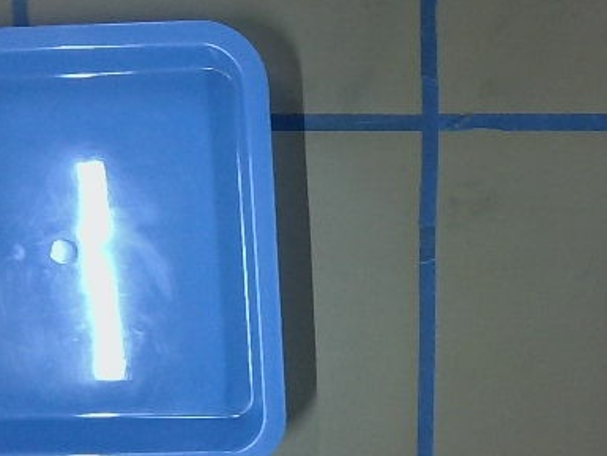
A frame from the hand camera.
Query: Estimate how far pixel (196, 49) lies from pixel (133, 14) in the physical scene.
A. 6.7 inches
B. 3.9 inches
C. 2.2 inches
Result: C
Query: Taking depth into account, what's the distance between pixel (101, 319) and pixel (300, 152)?
A. 6.5 inches
B. 4.0 inches
C. 10.6 inches
D. 17.2 inches
Result: A
Query: How far does the camera sit from pixel (196, 49)?
A. 24.2 inches
B. 16.4 inches
Result: B
Query: Judging from the image, how far is pixel (352, 82) from pixel (571, 125)?
A. 8.4 inches
B. 5.3 inches
Result: B
Query: Looking at this photo, what's the depth of pixel (300, 152)?
A. 9.0 inches
B. 34.1 inches
C. 4.6 inches
D. 17.5 inches
Result: D
